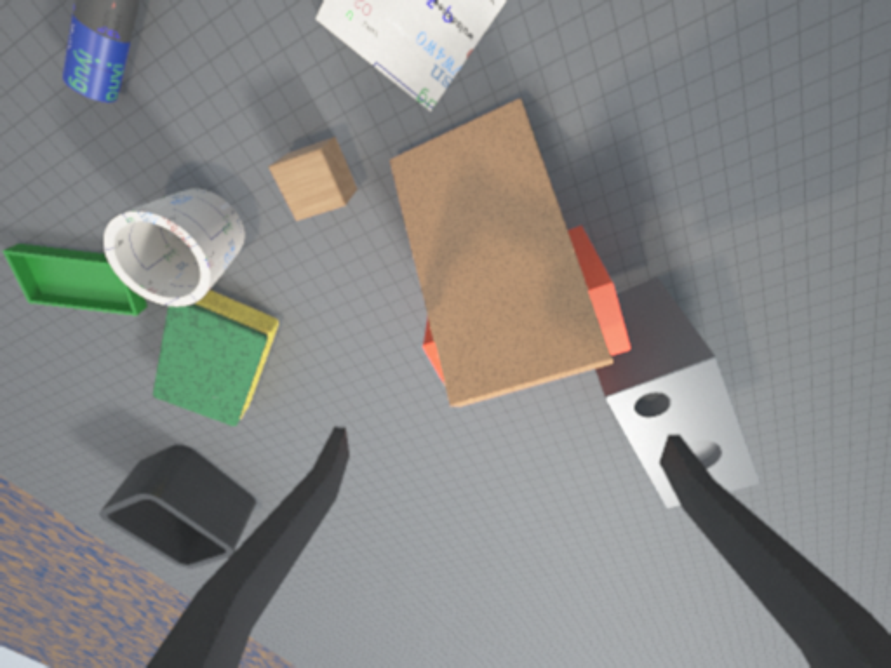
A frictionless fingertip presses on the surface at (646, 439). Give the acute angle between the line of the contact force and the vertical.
~0 deg

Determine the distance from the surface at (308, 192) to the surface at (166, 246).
~4.0 inches

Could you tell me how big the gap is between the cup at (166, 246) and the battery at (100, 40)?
~1.8 inches

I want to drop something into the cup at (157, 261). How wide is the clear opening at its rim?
~1.7 inches

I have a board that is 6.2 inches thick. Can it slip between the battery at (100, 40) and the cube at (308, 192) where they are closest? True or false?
false

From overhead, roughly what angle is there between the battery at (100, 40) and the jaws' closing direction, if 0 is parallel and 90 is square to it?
~54 deg

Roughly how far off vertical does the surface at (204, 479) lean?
~0 deg

